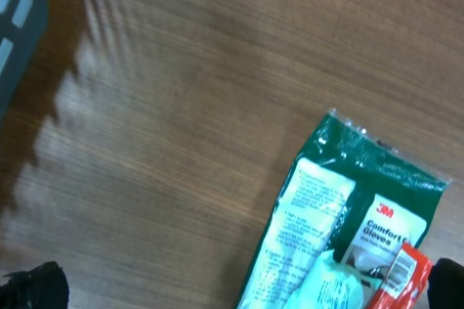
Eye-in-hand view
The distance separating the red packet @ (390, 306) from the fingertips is 19 centimeters.
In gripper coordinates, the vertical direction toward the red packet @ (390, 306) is down.
